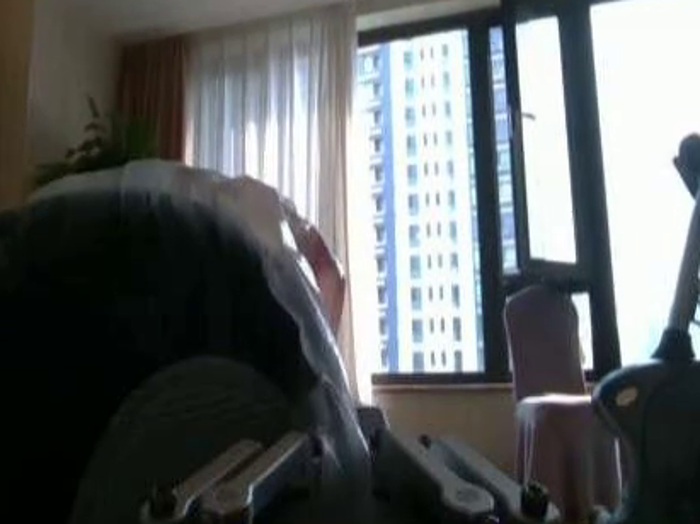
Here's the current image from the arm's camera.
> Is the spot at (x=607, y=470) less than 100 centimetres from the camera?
nope
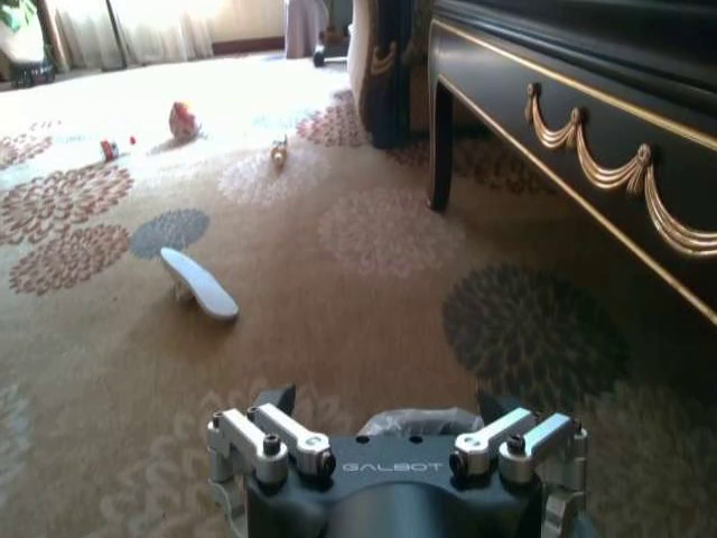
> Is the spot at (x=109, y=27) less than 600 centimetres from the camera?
yep
